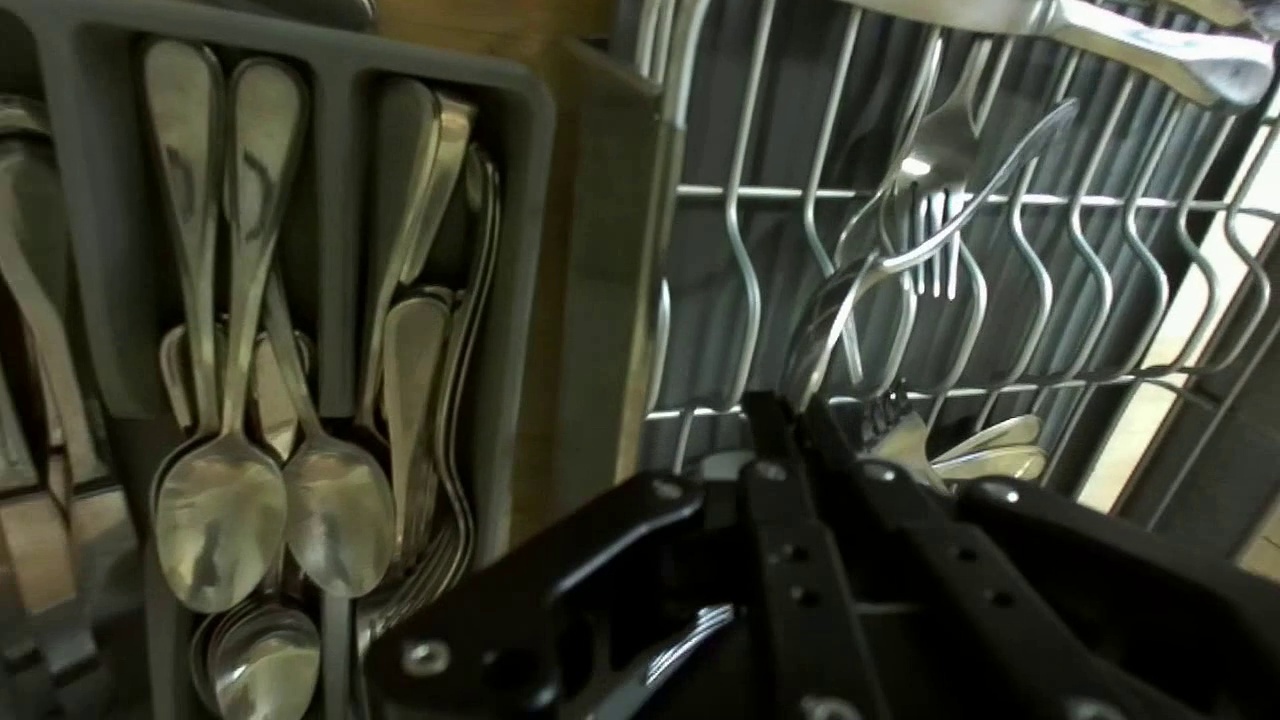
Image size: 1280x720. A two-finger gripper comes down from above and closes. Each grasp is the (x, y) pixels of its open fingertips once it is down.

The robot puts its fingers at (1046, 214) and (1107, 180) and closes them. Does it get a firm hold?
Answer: No

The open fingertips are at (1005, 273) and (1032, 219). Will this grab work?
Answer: No

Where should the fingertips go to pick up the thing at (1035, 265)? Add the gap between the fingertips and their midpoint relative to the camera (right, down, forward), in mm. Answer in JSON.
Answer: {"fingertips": [[987, 265], [1049, 235]], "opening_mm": 27, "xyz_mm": [147, -45, 290]}

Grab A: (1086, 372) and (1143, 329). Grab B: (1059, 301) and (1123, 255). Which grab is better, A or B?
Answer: B

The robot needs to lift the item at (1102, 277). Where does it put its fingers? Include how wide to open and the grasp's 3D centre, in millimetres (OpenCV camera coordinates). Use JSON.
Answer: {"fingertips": [[1065, 298], [1118, 264]], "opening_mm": 26, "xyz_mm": [192, -35, 315]}

